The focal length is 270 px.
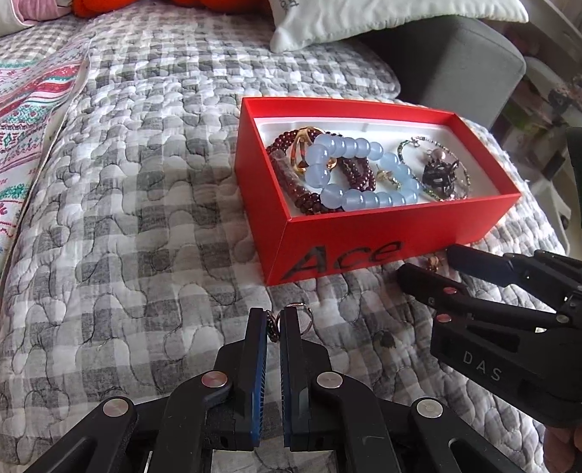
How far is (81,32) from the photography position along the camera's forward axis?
396 millimetres

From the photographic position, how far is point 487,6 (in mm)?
288

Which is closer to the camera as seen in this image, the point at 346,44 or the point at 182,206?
the point at 182,206

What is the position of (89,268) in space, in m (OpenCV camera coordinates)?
(-0.109, 0.018, 0.146)

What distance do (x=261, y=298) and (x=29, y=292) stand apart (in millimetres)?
135

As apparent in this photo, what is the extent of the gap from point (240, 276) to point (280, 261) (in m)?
0.029

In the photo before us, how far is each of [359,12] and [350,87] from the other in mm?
108

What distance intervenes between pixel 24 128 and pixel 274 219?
313 mm

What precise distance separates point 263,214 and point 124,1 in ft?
2.026

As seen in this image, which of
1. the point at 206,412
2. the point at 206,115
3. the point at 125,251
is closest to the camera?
the point at 206,412

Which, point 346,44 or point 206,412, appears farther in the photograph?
point 346,44

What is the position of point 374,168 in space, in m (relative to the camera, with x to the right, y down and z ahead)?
(0.051, -0.041, 0.187)

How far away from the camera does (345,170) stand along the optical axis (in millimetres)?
180

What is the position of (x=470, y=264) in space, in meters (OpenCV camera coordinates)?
(0.121, 0.019, 0.188)

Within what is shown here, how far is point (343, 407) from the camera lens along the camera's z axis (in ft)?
0.219

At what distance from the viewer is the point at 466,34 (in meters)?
0.307

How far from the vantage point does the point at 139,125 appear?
21.8 centimetres

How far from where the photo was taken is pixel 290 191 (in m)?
0.156

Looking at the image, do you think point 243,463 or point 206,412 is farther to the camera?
point 243,463

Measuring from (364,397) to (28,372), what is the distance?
156mm

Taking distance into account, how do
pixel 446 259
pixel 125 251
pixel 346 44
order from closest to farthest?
1. pixel 125 251
2. pixel 446 259
3. pixel 346 44

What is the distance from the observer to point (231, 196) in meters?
0.199

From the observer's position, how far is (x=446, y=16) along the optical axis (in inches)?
12.37
